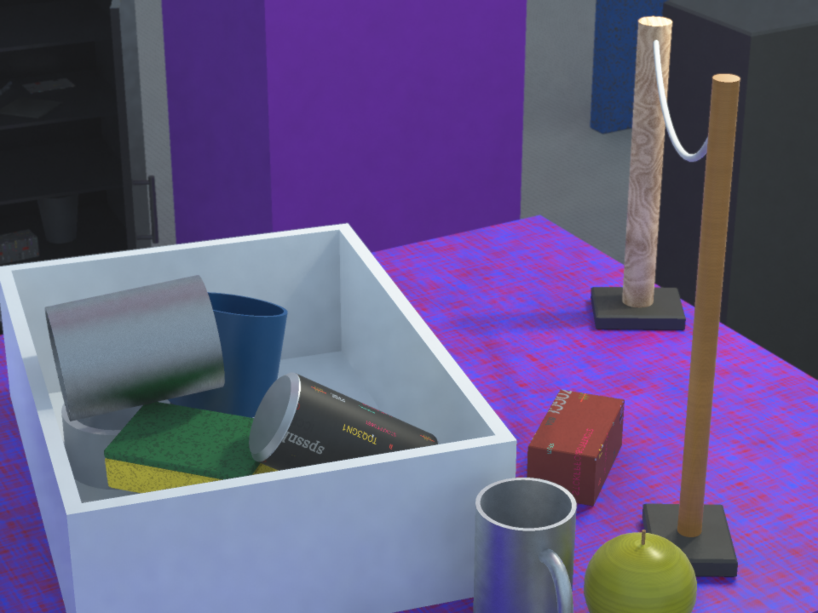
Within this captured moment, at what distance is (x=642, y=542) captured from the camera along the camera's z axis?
114.4 centimetres

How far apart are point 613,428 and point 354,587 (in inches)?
10.99

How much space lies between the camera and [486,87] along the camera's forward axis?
8.336 feet

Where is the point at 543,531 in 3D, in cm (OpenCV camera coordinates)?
(8.5, 14.2, 109.9)

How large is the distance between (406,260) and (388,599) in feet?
1.978

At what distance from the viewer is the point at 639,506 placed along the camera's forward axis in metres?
1.318

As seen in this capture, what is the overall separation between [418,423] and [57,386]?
332 millimetres

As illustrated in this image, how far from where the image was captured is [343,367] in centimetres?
151.9

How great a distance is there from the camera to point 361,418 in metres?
1.194

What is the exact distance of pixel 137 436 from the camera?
1230 millimetres

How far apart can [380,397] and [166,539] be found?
36.3cm

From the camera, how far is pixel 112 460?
121.6cm

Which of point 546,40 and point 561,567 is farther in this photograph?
point 546,40

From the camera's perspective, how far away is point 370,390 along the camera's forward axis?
147.1 cm

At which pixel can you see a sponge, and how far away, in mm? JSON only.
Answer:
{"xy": [180, 449], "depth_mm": 1214}

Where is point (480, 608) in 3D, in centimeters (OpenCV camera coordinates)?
(4.7, 19.8, 114.3)

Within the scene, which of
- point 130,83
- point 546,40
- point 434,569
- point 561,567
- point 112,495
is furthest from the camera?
point 546,40

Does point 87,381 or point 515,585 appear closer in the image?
point 515,585
